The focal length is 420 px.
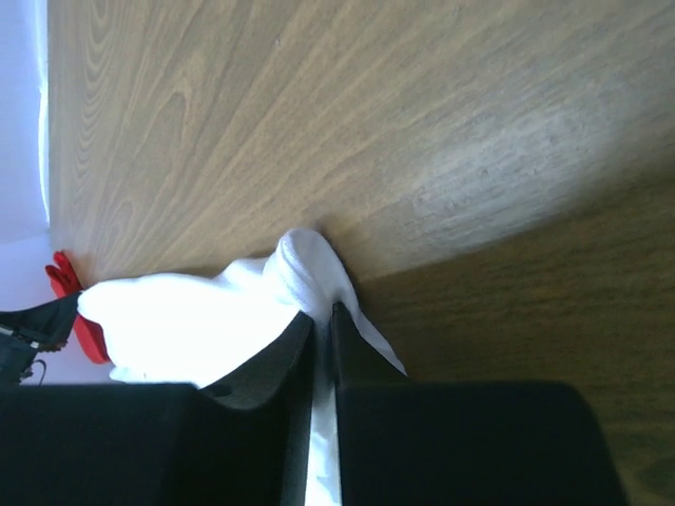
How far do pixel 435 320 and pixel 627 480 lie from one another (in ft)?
0.185

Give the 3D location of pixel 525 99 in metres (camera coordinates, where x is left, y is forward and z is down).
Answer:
(-0.036, 0.079, -0.030)

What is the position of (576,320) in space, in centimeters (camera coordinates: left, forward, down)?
(-5.1, 8.8, 1.4)

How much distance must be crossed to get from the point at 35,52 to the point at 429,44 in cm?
41.7

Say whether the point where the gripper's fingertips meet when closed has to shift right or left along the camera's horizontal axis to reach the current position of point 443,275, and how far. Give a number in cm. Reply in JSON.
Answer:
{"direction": "right", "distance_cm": 3.4}

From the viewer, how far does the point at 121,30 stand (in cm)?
20.4

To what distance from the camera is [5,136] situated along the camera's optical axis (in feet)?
1.568

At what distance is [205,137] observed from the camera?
18.1 centimetres

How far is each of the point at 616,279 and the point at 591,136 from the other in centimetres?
2.8

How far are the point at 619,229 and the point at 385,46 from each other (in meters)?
0.064

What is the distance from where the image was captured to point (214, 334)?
24.4 centimetres

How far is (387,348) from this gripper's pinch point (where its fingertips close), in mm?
27

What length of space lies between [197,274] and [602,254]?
0.733ft

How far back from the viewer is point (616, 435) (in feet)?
0.298

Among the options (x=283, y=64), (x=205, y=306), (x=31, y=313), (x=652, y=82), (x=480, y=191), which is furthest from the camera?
(x=31, y=313)

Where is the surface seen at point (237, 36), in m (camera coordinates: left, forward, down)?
(0.034, 0.138, -0.073)

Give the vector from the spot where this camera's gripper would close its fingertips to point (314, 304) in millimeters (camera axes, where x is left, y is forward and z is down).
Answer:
(2, -17, -4)

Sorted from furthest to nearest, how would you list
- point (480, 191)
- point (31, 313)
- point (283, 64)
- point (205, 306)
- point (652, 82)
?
1. point (31, 313)
2. point (205, 306)
3. point (283, 64)
4. point (480, 191)
5. point (652, 82)

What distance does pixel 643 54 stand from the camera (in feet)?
0.209

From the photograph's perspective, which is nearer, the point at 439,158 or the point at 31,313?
the point at 439,158

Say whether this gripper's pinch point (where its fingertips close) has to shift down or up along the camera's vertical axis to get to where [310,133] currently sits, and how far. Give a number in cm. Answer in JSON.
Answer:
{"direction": "up", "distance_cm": 5.8}

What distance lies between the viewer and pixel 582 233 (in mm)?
81

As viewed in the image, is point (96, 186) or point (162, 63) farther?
point (96, 186)

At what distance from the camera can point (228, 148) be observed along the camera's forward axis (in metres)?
0.170

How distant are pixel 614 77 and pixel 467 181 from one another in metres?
0.034

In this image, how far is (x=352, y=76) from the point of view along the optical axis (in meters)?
0.108

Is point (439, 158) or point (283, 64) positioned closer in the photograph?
point (439, 158)
